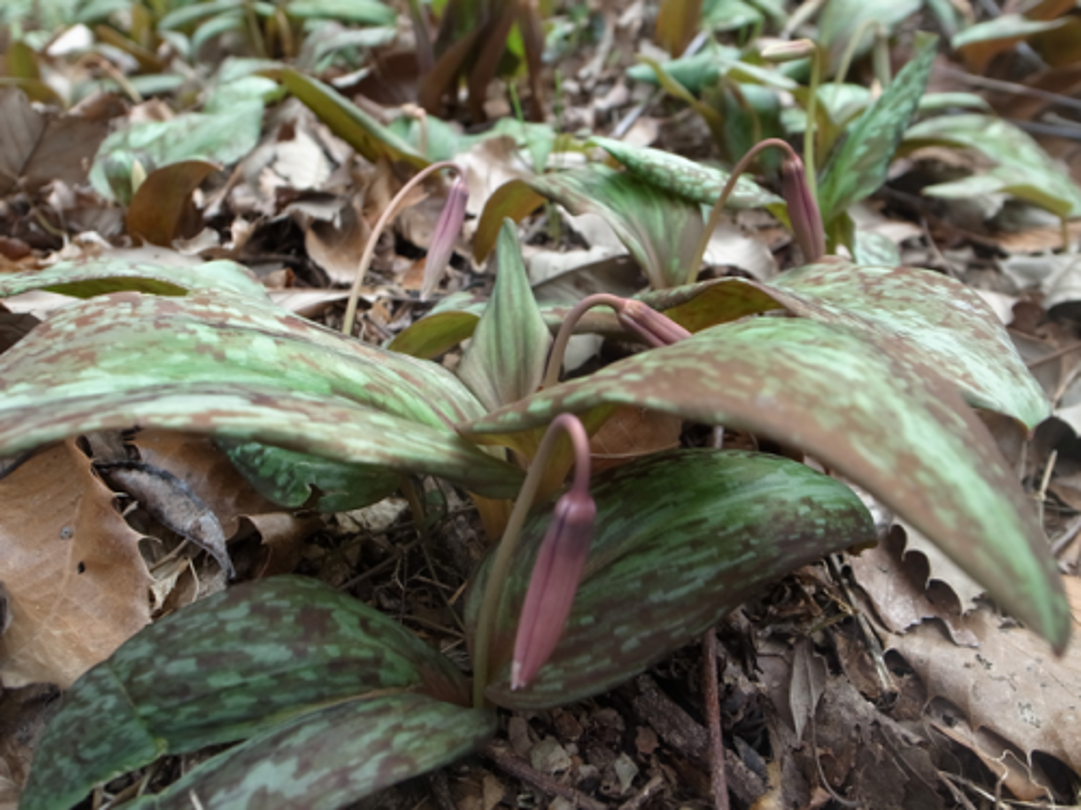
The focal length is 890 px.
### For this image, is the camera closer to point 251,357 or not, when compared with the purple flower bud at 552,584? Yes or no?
no

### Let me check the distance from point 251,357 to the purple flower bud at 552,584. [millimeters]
82

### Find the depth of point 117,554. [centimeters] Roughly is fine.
23

